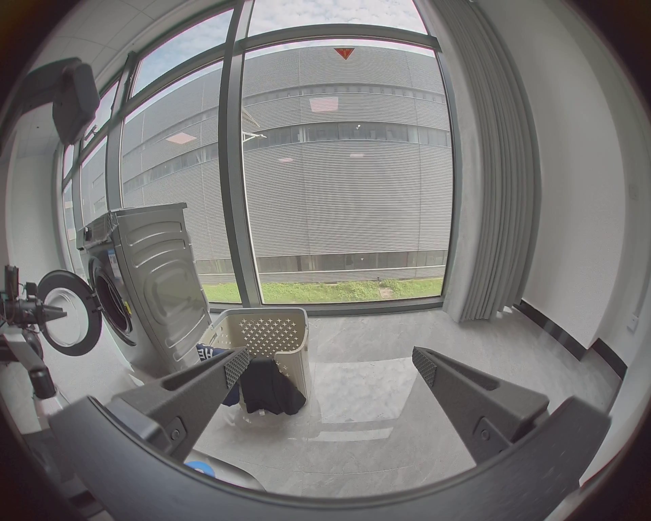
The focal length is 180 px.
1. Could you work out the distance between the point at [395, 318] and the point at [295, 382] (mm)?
837 mm
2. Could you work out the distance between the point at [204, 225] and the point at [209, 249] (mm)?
176 mm
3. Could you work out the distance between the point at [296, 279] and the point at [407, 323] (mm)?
804 mm
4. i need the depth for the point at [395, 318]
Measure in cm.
112.3 cm
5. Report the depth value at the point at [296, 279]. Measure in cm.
122.7 cm
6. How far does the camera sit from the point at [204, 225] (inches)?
43.0 in
